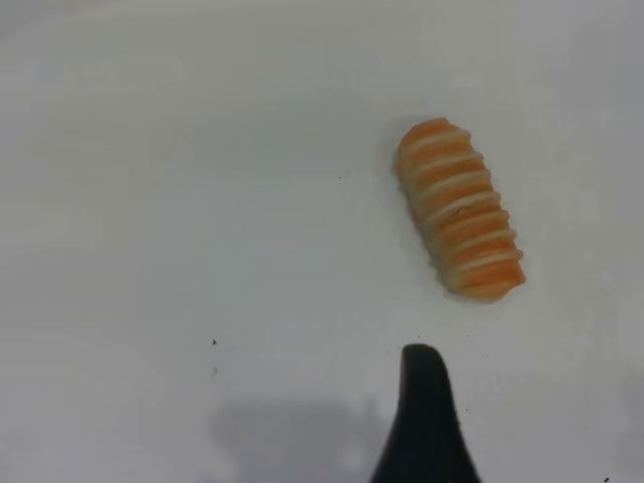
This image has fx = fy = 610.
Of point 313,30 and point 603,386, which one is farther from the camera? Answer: point 313,30
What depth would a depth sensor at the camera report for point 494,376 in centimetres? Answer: around 45.4 centimetres
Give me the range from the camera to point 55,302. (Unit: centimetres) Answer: around 46.7 centimetres
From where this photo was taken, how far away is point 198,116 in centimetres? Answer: around 50.9 centimetres
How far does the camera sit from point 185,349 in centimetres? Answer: around 45.8 centimetres
